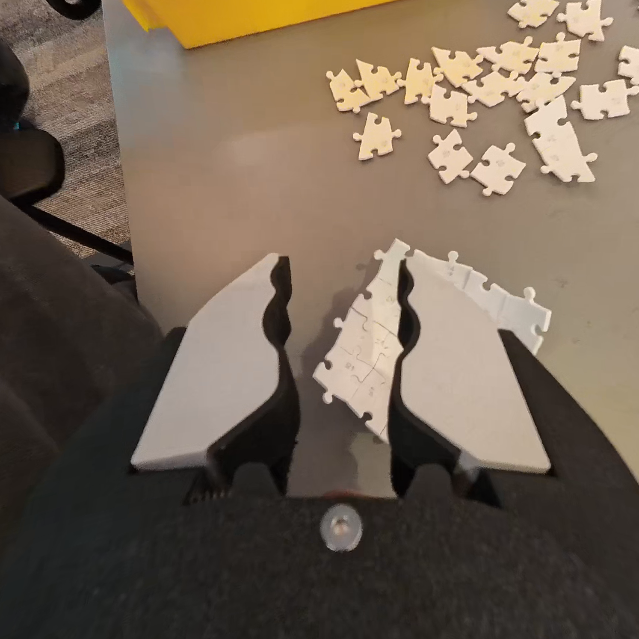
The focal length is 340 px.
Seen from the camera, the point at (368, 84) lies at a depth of 250 millimetres.
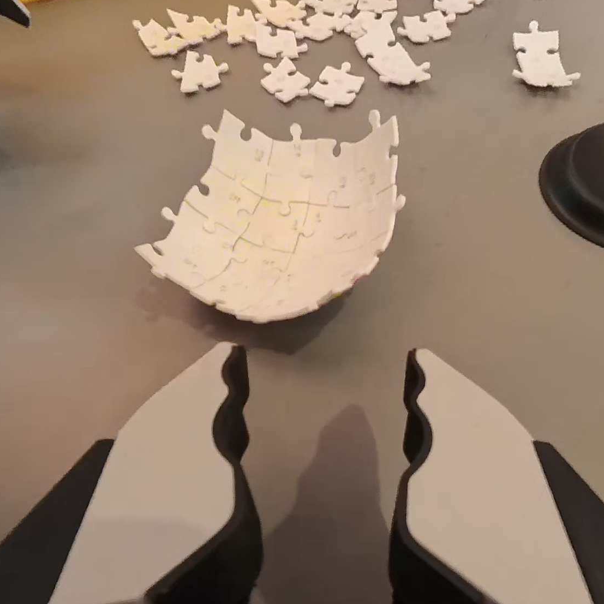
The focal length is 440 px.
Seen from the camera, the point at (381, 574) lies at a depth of 137 millimetres.
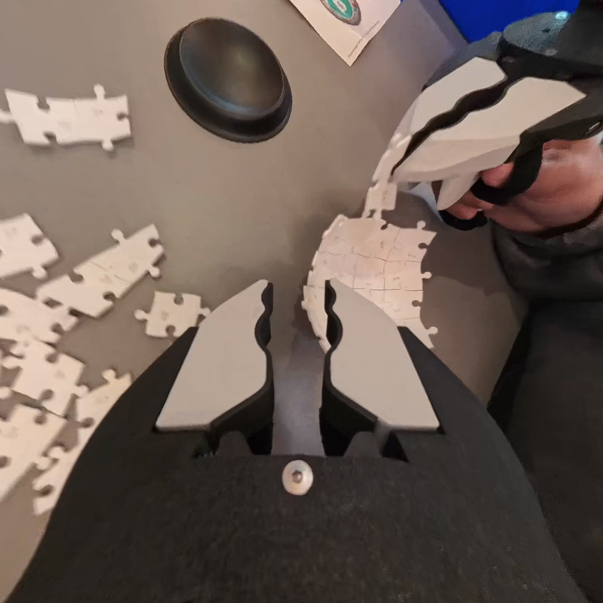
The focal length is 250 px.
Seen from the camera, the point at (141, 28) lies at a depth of 171 millimetres.
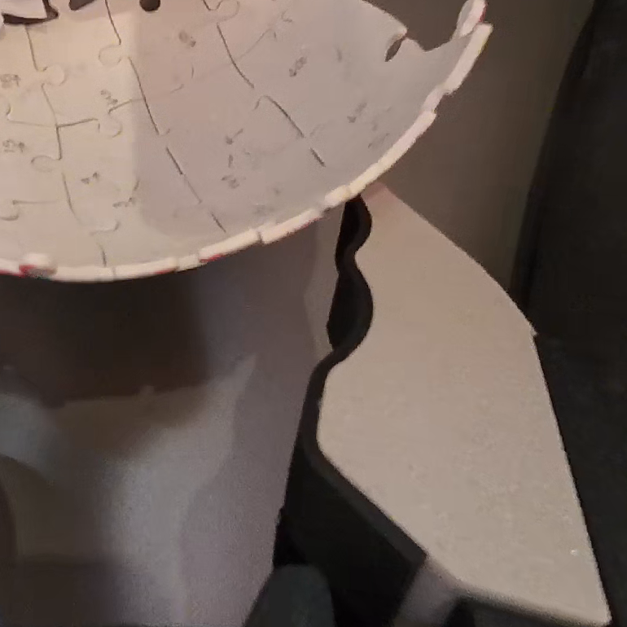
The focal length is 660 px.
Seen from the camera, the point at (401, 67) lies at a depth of 133 millimetres.
